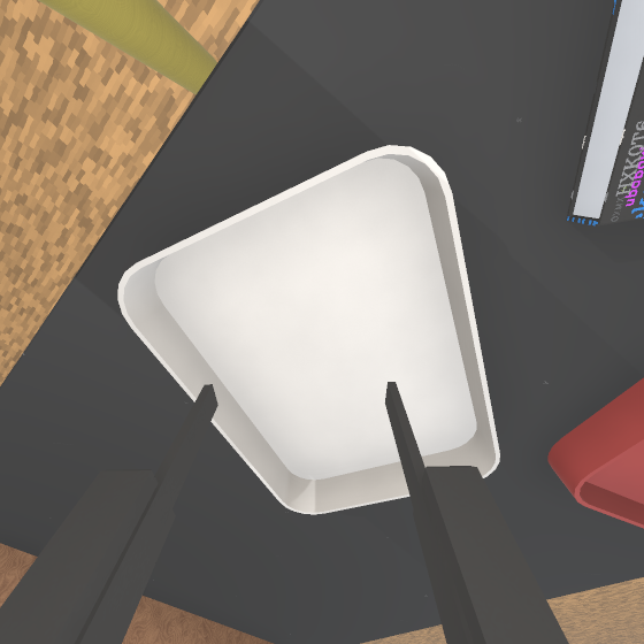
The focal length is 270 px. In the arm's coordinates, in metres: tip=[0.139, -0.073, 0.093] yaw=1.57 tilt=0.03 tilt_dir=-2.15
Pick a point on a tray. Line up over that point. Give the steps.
Tray: pixel (328, 330)
Going straight down, the gripper lands at: (310, 320)
Offset right in the picture ≈ 0.011 m
Offset up in the picture ≈ -0.007 m
Picture right, in the arm's axes = (cos(yaw), sin(yaw)) = (cos(1.57), sin(1.57)) = (0.001, 1.000)
Picture up, in the arm's axes = (-sin(yaw), cos(yaw)) = (-1.000, 0.001)
Move = offset right × picture right + offset up × picture up = 0.011 × (0.001, 1.000) + (-0.007) × (-1.000, 0.001) = (0.007, 0.011) m
Target = tip + move = (0.139, -0.073) + (0.007, 0.011) = (0.146, -0.062) m
Length of the move = √(0.007² + 0.011²) = 0.013 m
Lined up before moving (within 0.02 m)? 0.013 < 0.02, so yes
